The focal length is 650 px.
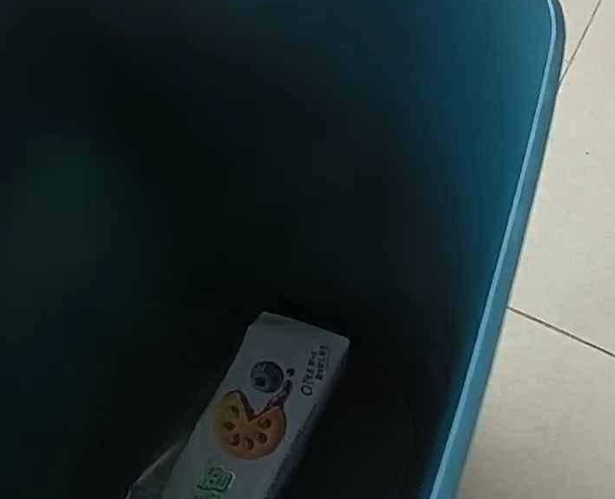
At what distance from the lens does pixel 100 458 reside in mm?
285

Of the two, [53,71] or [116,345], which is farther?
[116,345]

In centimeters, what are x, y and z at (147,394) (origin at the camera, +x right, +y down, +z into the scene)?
(-7.9, 6.7, 30.3)

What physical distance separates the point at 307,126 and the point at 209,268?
105 mm

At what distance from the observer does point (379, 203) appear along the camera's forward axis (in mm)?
227

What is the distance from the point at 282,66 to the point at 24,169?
0.334 feet

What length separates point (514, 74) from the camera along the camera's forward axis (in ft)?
0.447

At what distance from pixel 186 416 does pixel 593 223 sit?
1.010ft

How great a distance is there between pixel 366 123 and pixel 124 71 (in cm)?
8.7

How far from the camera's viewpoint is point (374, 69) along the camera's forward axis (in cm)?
18.0

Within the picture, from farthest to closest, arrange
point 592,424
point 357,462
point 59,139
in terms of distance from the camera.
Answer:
point 592,424, point 357,462, point 59,139

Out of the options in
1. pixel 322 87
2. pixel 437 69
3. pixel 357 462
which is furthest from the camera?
pixel 357 462

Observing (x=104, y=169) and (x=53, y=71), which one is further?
(x=104, y=169)

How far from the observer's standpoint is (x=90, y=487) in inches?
10.90

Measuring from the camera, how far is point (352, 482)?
275mm

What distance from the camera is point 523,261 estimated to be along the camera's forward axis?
0.416 m

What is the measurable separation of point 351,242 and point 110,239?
101 millimetres

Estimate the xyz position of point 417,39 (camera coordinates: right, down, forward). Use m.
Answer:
(0.027, -0.056, 0.162)

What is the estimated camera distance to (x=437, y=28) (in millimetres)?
155

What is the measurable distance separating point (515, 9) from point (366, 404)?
0.683 feet

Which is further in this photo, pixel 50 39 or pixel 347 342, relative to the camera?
pixel 347 342

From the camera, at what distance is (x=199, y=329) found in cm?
31.8

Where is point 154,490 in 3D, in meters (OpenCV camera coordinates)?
(-0.072, 0.106, 0.273)
